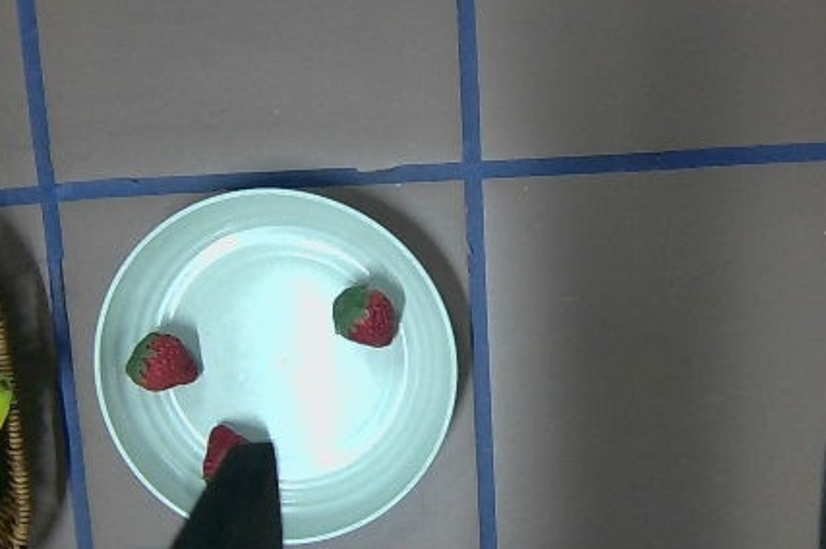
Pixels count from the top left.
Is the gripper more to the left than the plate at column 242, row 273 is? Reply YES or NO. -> NO.
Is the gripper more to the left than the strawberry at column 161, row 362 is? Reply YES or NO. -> NO.
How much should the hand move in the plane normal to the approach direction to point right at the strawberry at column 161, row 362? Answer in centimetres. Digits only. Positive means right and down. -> (-19.3, 9.4)
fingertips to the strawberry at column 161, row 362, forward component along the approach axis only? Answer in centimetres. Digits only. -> 31.4
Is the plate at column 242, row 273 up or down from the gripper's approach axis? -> down
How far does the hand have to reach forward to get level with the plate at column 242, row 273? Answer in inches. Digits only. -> 13.3
